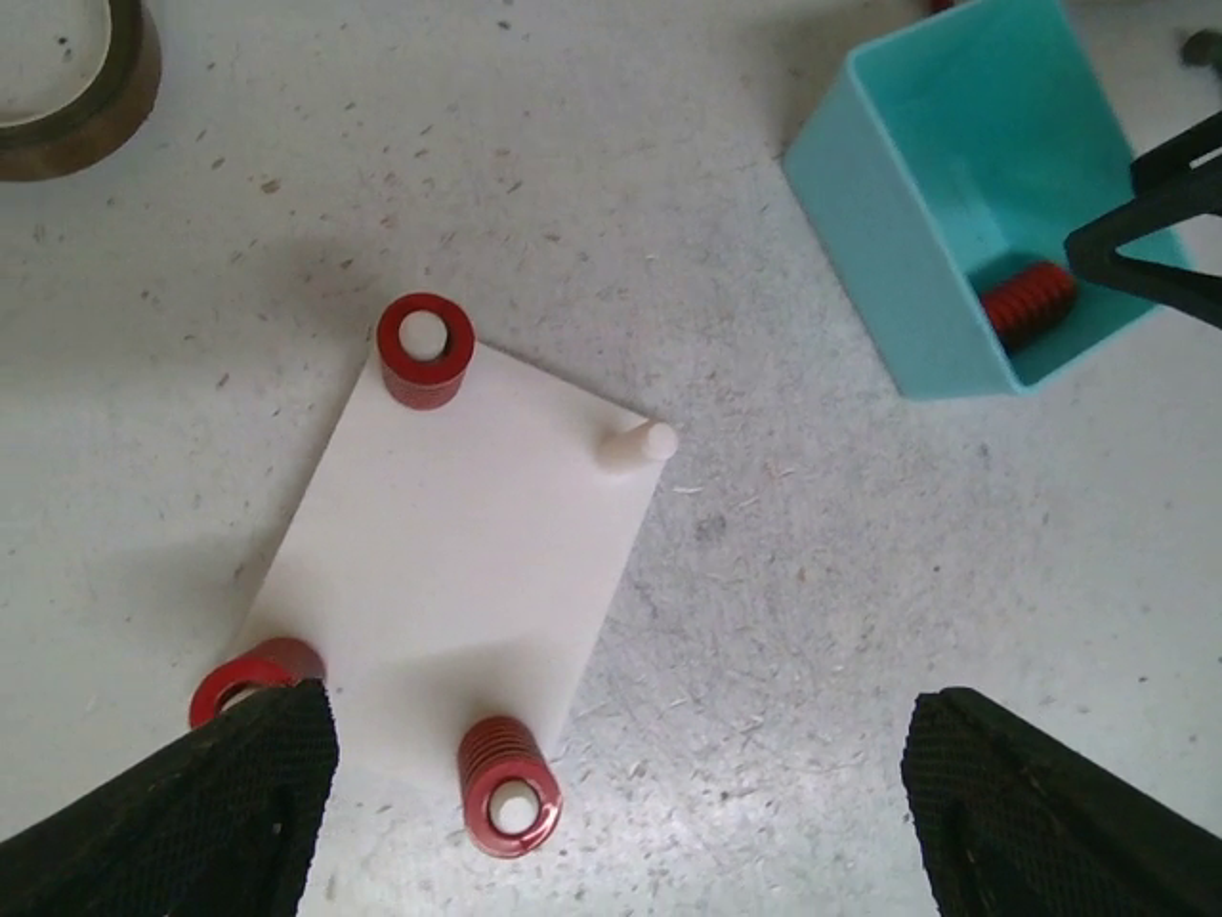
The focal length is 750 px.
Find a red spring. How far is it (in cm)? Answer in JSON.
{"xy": [1037, 297], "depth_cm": 33.4}
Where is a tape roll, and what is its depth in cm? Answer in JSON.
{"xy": [52, 144], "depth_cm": 25.3}
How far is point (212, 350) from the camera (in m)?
0.276
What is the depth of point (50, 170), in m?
0.263
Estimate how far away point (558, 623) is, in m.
0.289
